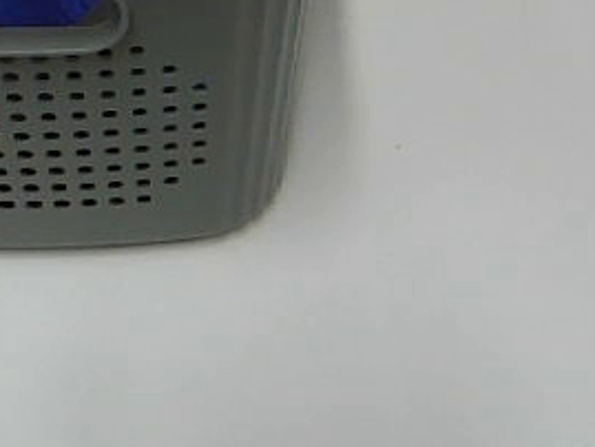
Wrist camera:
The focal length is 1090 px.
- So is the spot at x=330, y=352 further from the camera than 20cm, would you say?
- Yes
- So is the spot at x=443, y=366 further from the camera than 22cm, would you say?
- Yes
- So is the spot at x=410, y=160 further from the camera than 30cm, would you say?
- Yes
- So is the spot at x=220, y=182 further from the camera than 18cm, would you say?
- Yes
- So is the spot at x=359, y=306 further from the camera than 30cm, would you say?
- Yes
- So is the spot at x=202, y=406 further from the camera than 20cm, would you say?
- Yes
